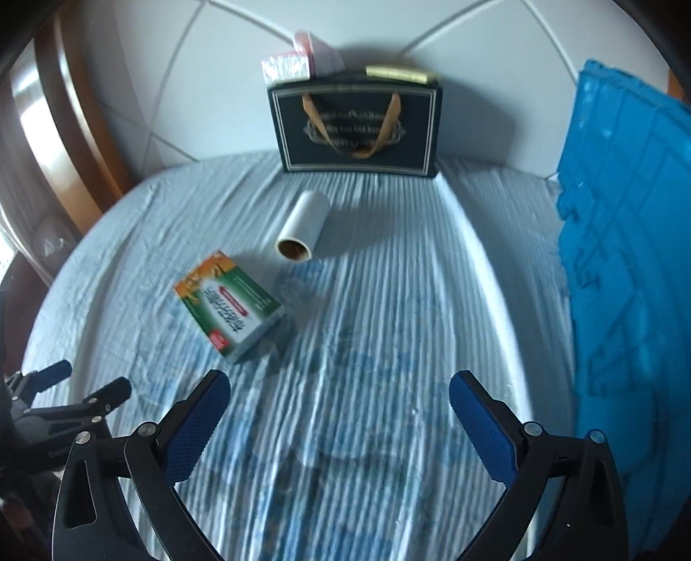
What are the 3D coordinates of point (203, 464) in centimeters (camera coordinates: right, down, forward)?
(-13.8, 16.9, 20.1)

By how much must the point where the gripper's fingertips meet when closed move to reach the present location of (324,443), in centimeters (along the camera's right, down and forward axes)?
(-1.6, 9.7, 8.5)

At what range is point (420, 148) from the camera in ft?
1.258

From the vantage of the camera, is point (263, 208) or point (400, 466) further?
point (263, 208)

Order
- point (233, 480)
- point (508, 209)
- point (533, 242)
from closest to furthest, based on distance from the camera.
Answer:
point (233, 480) < point (533, 242) < point (508, 209)

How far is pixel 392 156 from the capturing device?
40.6 cm

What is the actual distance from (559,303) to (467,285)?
14.5 centimetres

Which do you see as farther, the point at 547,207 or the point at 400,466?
the point at 547,207

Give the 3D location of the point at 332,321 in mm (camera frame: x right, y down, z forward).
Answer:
(-9, 28, 285)

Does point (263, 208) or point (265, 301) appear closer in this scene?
point (265, 301)

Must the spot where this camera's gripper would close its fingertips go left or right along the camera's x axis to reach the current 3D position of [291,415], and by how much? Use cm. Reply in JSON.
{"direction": "left", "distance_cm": 4.7}

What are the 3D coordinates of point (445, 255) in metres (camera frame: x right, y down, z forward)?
(0.136, -0.052, 0.326)

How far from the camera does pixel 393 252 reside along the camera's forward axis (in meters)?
0.334

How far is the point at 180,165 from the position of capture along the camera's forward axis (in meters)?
0.589

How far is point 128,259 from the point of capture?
384 millimetres

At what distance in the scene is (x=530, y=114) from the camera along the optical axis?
0.348m

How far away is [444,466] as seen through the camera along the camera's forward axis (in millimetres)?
190

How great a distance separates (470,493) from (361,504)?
10.0 cm

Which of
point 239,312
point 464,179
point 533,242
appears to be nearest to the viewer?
point 239,312

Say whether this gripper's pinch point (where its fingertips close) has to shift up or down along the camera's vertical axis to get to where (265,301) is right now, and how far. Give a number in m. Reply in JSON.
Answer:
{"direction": "up", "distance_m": 0.030}

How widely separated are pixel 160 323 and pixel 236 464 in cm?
21.3

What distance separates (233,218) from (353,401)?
0.343 metres

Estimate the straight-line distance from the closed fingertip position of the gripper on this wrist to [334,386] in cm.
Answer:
12.6

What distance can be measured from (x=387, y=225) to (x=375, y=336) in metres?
0.171

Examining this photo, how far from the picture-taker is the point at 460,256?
324 millimetres

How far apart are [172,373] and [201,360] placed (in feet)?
0.144

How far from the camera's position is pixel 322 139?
399 mm
